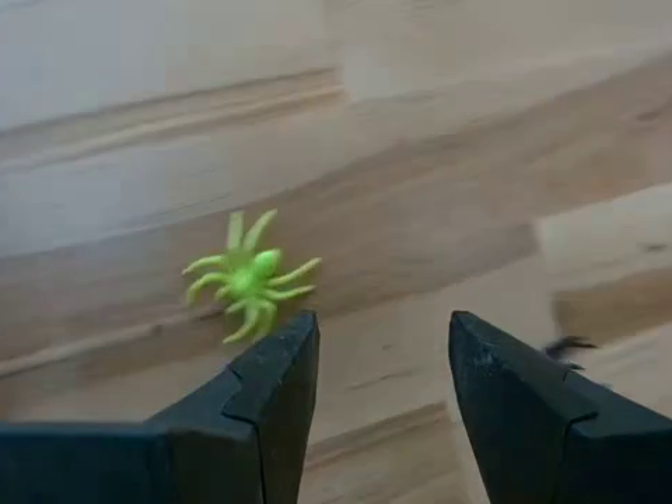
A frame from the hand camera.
- camera depth of pixel (426, 468): 0.135 m
- camera-to-lime-green spider located at (252, 277) distance: 0.123 m
- pixel (363, 398) camera distance: 0.132 m
- depth to pixel (35, 405): 0.118 m
